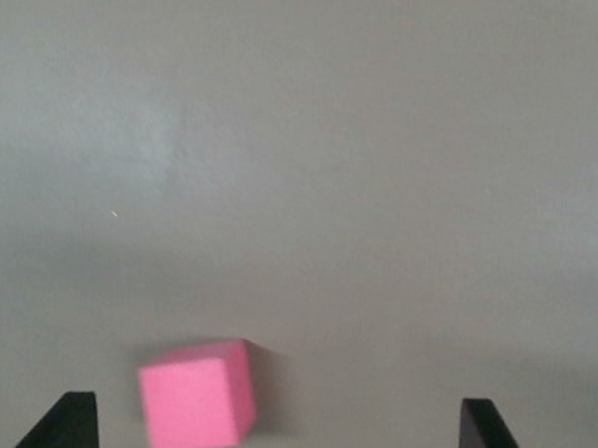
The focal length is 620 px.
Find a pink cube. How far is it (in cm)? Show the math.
Location: (194, 390)
Edges: (144, 406), (251, 390)
Size in the image = √((251 − 144)² + (406 − 390)²) = 108 px
Actual size ≈ 7.4 cm
Depth = focal length × actual size ÷ size in the image = 620 × 7.4 ÷ 108 = 42.5 cm
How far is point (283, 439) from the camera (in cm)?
46.3
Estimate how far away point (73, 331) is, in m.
0.483
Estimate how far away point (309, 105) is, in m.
0.465
